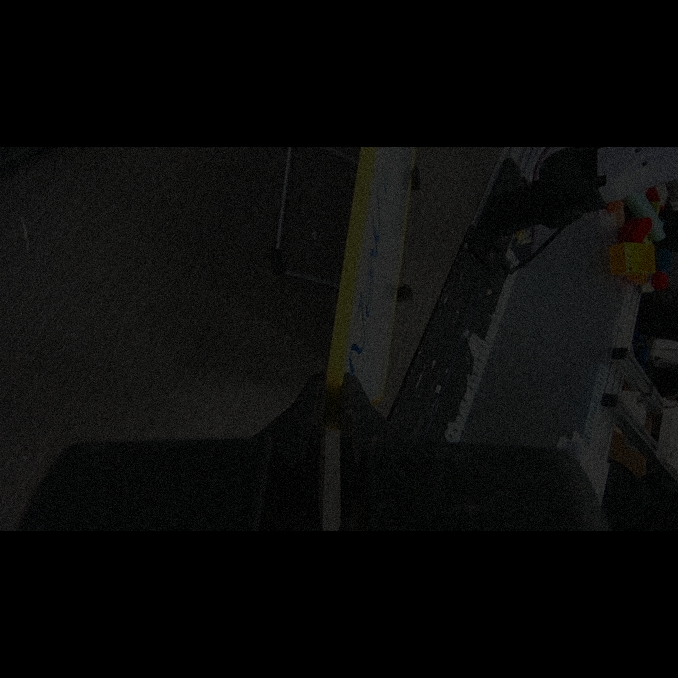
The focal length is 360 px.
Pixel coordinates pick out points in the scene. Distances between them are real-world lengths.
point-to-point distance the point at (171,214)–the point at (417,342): 31 cm
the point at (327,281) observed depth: 38 cm
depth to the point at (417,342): 46 cm
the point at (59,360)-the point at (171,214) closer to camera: The point at (59,360)
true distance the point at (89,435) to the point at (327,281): 25 cm
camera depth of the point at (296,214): 37 cm
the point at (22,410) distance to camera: 25 cm
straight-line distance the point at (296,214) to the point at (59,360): 25 cm
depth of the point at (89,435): 27 cm
